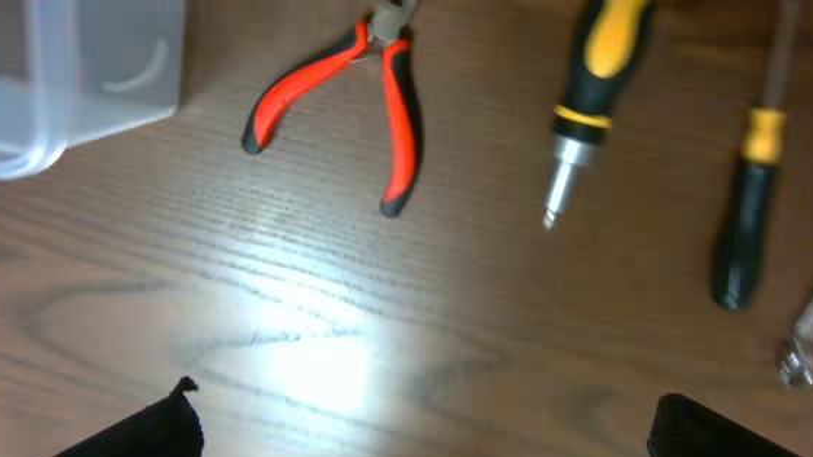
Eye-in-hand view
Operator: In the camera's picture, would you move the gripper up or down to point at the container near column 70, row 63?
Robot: Up.
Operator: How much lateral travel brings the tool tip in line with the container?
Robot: Left: 10.6 centimeters.
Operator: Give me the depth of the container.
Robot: Approx. 14.1 centimeters.
